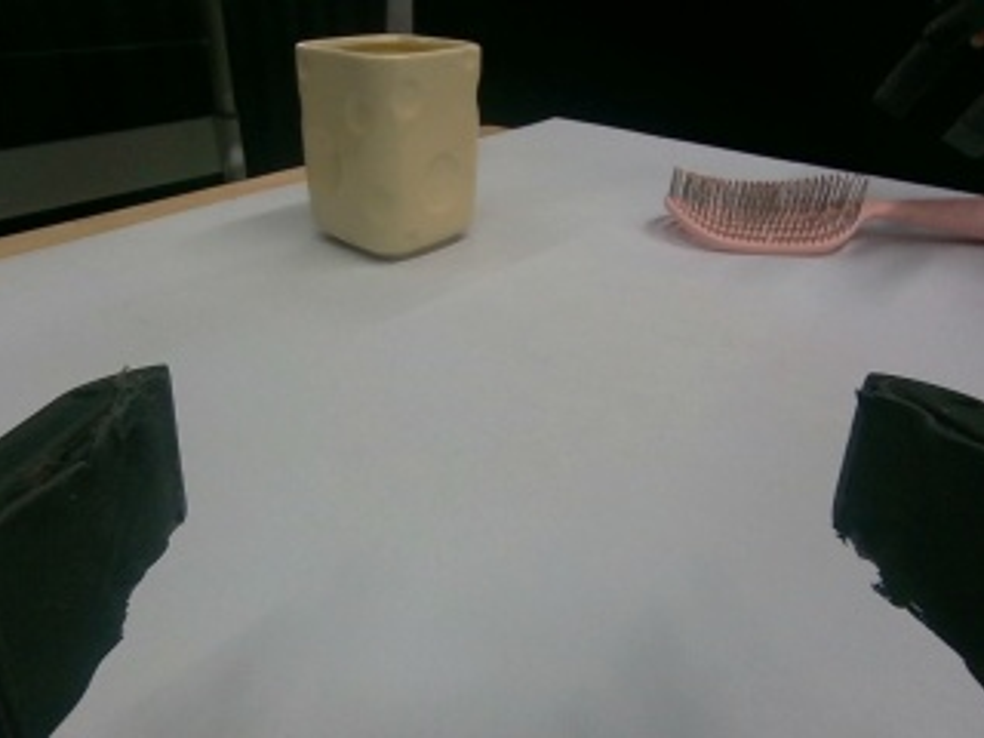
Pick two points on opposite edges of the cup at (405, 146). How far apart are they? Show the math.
True size: about 9.7 cm
Edge pixels: (305, 146), (475, 146)
Apparent size = 475 - 305 = 170 px
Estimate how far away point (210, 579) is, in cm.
19.2
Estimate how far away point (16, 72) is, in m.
1.513
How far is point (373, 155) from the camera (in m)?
0.352
